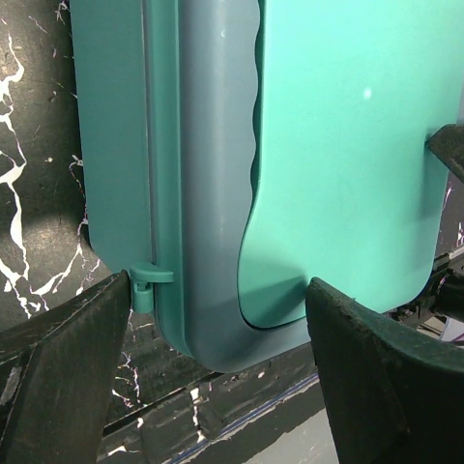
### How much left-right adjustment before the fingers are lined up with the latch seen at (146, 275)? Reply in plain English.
Taken left-right from the claw, the latch seen at (146, 275) is located 2.4cm left.

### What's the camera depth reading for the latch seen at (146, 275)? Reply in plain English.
Seen from the camera, the latch seen at (146, 275) lies at a depth of 13.2cm.

